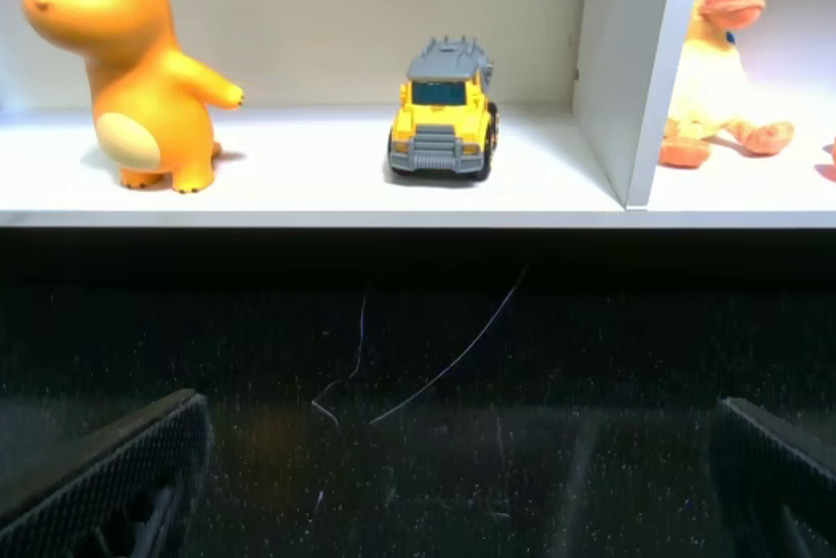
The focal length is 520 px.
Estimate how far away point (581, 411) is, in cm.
29.5
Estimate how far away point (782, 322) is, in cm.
35.4
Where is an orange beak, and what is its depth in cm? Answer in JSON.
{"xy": [742, 11], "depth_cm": 32.6}
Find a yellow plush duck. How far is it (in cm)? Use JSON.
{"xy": [710, 91], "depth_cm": 34.0}
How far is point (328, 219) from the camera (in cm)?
30.8
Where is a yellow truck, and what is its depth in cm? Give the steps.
Position in the image: (443, 136)
Opposite edges: (441, 169), (449, 40)
Size in pixels = √((449 - 441)² + (169 - 40)²) = 129 px
Physical size ≈ 7.9 cm
Depth = focal length × physical size / size in pixels = 520 × 7.9 / 129 = 31.8 cm
